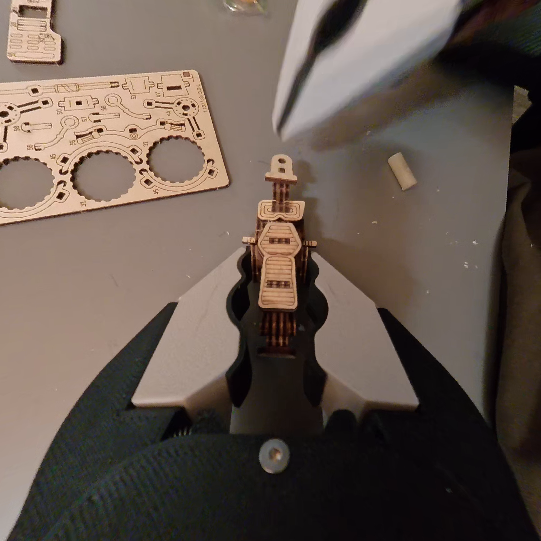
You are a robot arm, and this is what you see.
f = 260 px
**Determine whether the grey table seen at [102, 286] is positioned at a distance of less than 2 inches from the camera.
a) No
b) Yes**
a)

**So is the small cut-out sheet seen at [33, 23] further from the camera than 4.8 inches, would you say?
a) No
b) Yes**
b)

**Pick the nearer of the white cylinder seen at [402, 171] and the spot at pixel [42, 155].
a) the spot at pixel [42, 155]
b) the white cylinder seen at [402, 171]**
a)

